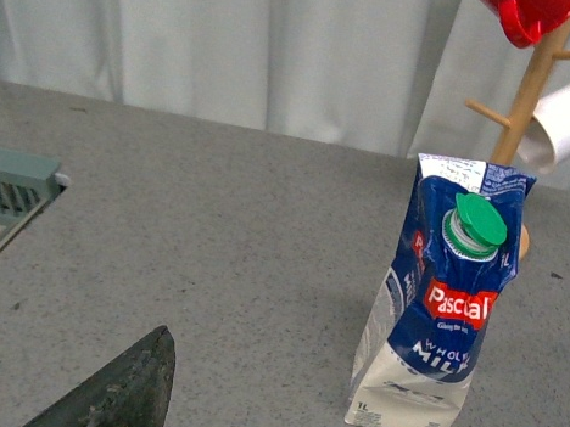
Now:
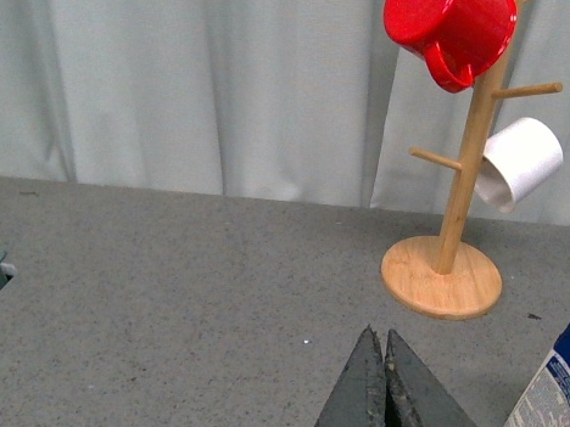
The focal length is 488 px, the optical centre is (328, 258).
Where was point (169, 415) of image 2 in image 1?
[217, 325]
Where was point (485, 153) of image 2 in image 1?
[534, 113]
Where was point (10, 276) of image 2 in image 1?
[64, 187]
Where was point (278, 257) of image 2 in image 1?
[318, 195]
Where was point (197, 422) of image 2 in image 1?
[243, 334]
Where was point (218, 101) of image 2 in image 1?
[272, 36]
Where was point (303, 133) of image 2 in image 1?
[353, 77]
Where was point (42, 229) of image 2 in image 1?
[92, 145]
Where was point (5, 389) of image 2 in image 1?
[67, 287]
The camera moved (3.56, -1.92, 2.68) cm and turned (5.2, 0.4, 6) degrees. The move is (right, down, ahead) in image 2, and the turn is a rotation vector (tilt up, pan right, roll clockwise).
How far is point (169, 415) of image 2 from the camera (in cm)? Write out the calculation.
Same point in image 1: (217, 325)
Lens distortion: small
Corrected for the turn = (217, 325) rotated by (-5.2, -0.4, -6) degrees = (222, 383)
Shift in x = 222 - 169 = 53 px
Pixels from centre = 222 - 328 = -106 px
Depth = (focal length * move right - pixels from centre * move ahead) / shift = (488 * 3.56 - (-106) * 2.68) / 53 = (1737.28 - (-284.08)) / 53 = 2021.36 / 53 = 38.1 cm
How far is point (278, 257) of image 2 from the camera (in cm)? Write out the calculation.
Same point in image 1: (318, 195)
Lens distortion: small
Corrected for the turn = (318, 195) rotated by (-5.2, -0.4, -6) degrees = (311, 241)
Shift in x = 311 - 278 = 33 px
Pixels from centre = 311 - 328 = -17 px
Depth = (focal length * move right - pixels from centre * move ahead) / shift = (488 * 3.56 - (-17) * 2.68) / 33 = (1737.28 - (-45.56)) / 33 = 1782.84 / 33 = 54.0 cm
